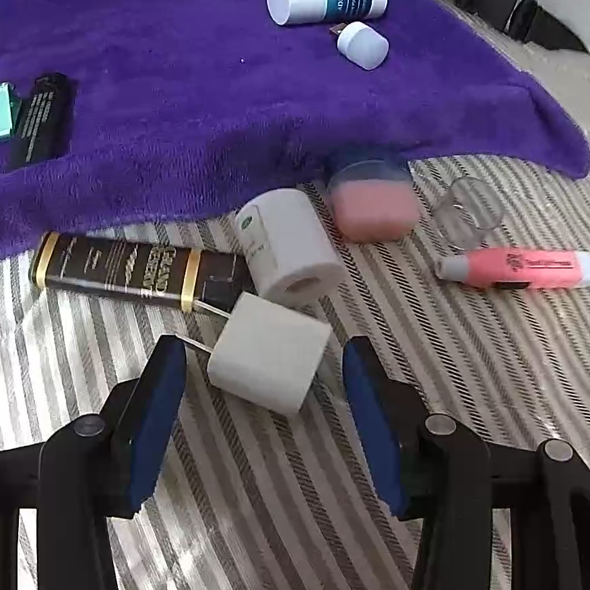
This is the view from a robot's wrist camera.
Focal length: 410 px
(1) Would the NumPy slice img[:, img.shape[1] // 2:] include the brown-gold tin @ (137, 272)?
Solution: No.
(2) A list sorted from nearest to farthest from the camera puts the white charger cube @ (268, 363) before the small white cap @ (364, 44). Is that order wrong or correct?
Solution: Correct.
(3) Is it true that the part of the purple towel @ (204, 97) is anywhere but the left half of the image?
Solution: No.
